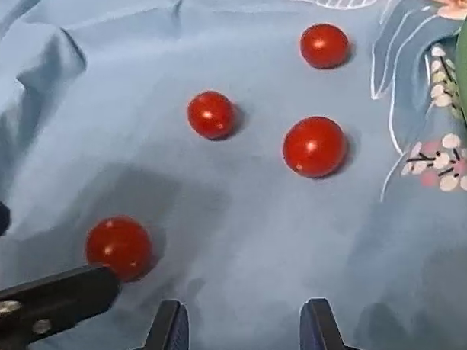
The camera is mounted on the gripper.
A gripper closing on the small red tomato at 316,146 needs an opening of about 29 mm.
